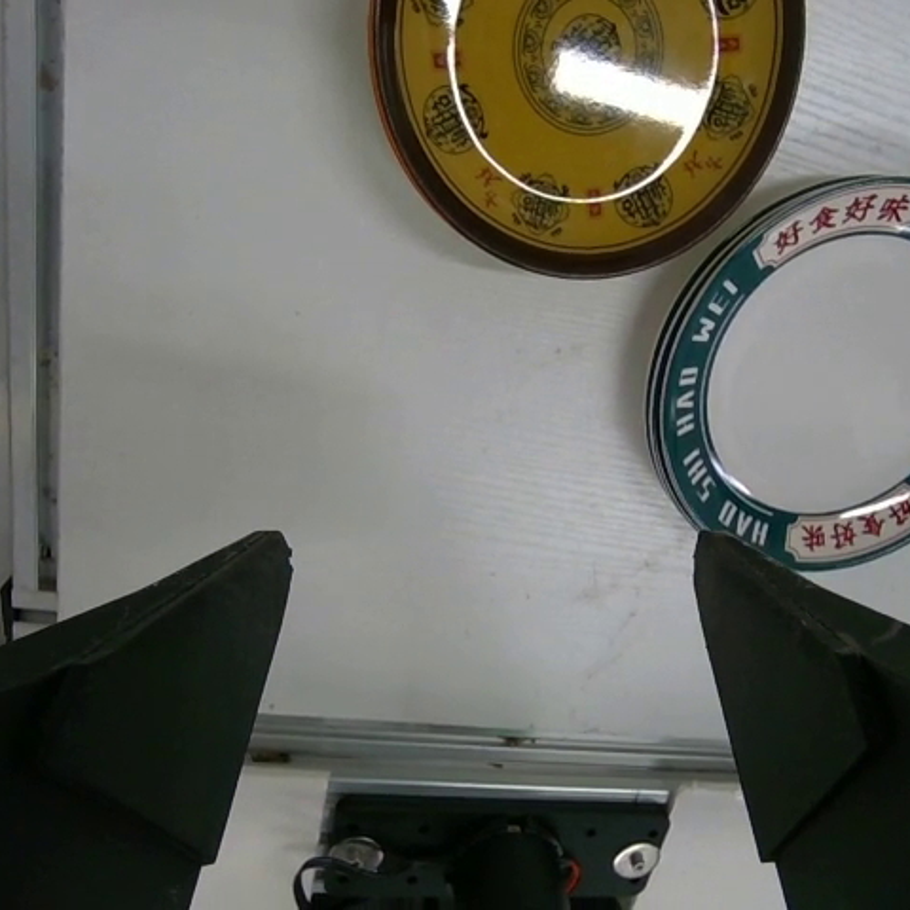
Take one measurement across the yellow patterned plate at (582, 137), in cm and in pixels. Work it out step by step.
Actual size ≈ 14.1 cm
Edge pixels: (391, 138), (778, 138)
Size in pixels = 778 - 391 = 387 px
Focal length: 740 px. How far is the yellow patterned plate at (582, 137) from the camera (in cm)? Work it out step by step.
Distance from the camera = focal length * actual size / size in pixels = 740 * 14.1 / 387 = 27.0 cm
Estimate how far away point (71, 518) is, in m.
0.317
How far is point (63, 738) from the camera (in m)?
0.077
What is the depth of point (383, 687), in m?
0.379
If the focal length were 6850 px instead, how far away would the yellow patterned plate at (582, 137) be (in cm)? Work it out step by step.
Distance from the camera = focal length * actual size / size in pixels = 6850 * 14.1 / 387 = 249.6 cm
